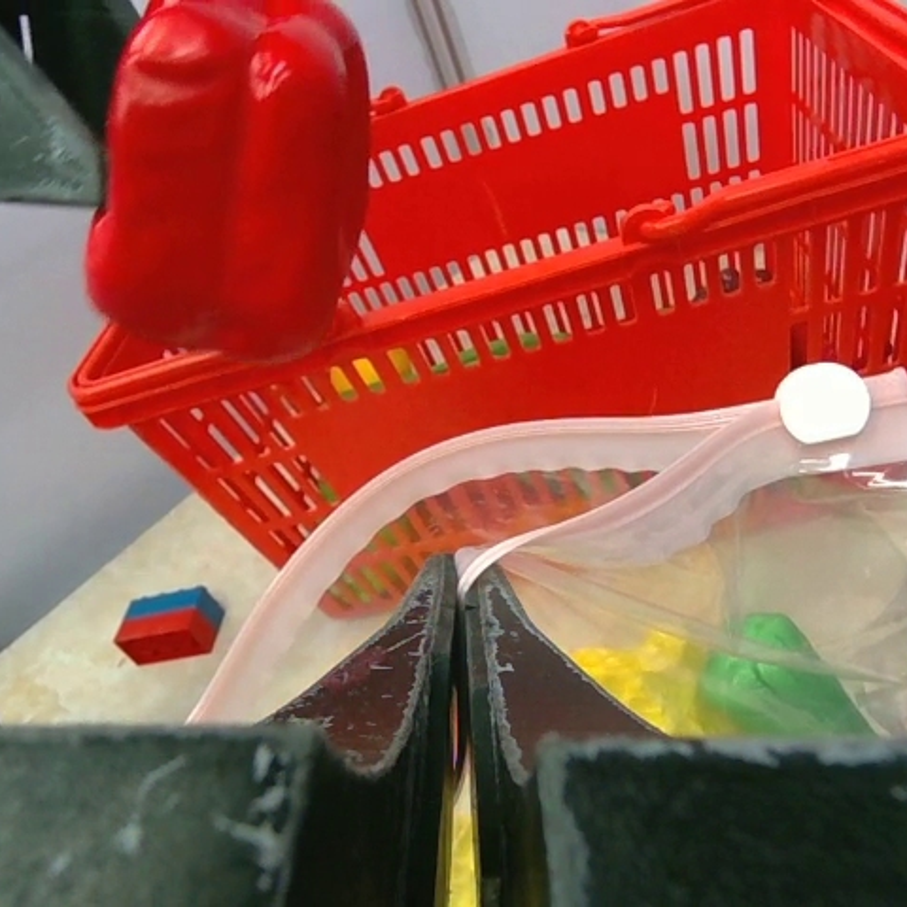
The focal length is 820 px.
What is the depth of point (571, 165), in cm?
61.9
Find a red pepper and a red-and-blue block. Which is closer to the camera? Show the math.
Red pepper: pixel (222, 244), depth ~ 18.3 cm
Red-and-blue block: pixel (171, 624), depth ~ 57.9 cm
Depths: 18.3 < 57.9
Closer: red pepper
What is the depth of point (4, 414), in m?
0.682
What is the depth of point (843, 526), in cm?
16.7
